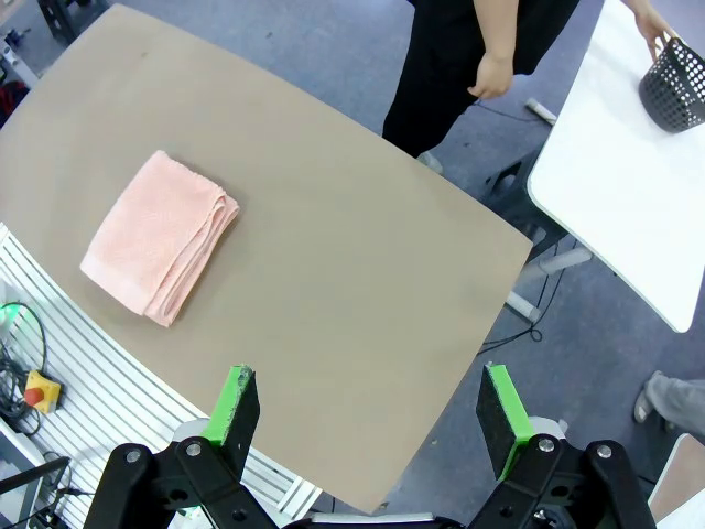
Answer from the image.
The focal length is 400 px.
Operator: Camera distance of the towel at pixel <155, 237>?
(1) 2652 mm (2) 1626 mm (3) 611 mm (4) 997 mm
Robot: 3
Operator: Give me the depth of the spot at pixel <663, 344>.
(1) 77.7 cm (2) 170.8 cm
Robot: 2
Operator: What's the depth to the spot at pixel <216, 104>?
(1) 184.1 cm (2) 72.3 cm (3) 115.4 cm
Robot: 2
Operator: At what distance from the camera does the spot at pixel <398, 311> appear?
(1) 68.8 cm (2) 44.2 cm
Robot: 1
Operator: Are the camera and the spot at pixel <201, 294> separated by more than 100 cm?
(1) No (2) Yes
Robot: 1
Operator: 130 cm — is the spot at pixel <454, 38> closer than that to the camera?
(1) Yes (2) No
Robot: 1
